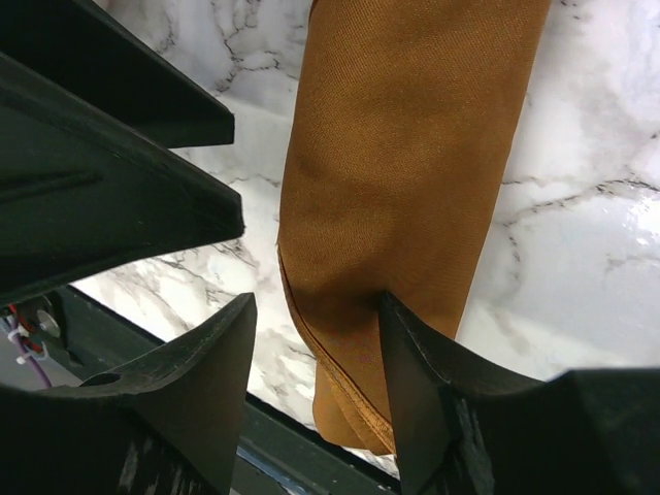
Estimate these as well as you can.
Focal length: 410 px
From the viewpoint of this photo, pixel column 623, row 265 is 12.9 cm away.
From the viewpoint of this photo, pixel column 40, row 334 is 40.1 cm away.
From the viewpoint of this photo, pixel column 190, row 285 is 25.0 cm away.
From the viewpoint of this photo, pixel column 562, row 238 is 13.4 cm away.
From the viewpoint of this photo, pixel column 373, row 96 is 11.2 cm away.
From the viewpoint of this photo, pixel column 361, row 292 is 14.2 cm away.
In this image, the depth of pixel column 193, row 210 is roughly 9.8 cm.
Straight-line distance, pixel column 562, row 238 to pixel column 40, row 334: 46.5 cm.
